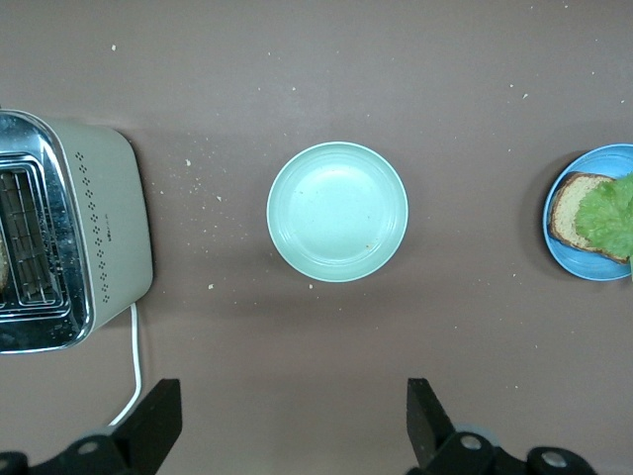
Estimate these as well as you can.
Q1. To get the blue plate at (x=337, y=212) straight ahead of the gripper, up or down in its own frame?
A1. Up.

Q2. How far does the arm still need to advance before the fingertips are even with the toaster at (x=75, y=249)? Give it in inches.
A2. Approx. 8.8 in.

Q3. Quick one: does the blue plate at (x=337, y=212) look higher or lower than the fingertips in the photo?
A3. Higher.

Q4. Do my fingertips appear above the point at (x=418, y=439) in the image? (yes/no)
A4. Yes.

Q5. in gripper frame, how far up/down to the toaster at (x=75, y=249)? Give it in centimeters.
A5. Up 3.5 cm.

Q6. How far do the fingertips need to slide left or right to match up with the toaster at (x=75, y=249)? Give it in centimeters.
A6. Left 23.7 cm.

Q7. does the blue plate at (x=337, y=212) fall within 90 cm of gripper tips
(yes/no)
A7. Yes.

